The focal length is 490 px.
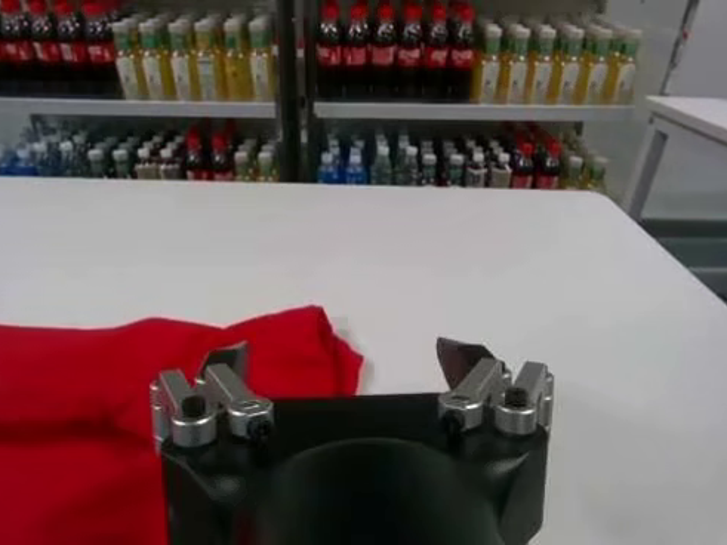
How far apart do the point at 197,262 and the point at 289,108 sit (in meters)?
0.894

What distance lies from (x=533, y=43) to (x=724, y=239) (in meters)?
1.613

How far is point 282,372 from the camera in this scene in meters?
0.331

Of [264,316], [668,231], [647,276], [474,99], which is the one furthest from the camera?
[668,231]

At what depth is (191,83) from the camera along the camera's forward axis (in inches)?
51.45

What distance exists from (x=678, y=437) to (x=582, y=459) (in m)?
0.071

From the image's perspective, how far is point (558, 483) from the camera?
0.900 ft

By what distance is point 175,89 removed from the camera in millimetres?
1324

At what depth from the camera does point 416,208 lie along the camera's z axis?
57.4 centimetres

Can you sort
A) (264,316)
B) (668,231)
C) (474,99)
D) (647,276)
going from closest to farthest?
(264,316)
(647,276)
(474,99)
(668,231)

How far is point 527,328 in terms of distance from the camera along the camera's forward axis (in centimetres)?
39.5

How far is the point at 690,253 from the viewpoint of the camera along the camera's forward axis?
214.8 centimetres

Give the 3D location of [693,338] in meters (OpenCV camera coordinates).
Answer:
(0.266, 0.053, 0.392)

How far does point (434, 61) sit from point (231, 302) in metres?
1.101

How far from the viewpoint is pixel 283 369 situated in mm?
332

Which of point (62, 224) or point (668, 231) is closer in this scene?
point (62, 224)

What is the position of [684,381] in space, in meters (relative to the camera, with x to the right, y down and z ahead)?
(0.231, 0.078, 0.349)

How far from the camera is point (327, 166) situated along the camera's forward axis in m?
1.411

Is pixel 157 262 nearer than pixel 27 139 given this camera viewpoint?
Yes

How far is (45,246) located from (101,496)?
12.47 inches

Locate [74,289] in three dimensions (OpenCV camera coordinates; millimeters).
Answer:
(-249, 15, 411)

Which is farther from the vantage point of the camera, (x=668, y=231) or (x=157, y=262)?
(x=668, y=231)

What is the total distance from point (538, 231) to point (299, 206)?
10.59 inches
